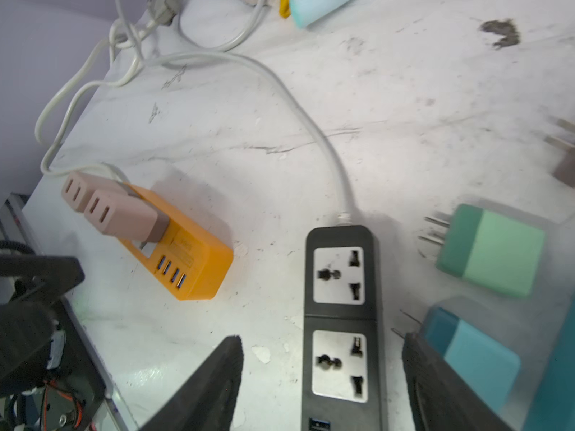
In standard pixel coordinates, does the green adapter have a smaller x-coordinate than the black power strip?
No.
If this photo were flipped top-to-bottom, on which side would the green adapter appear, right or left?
Right.
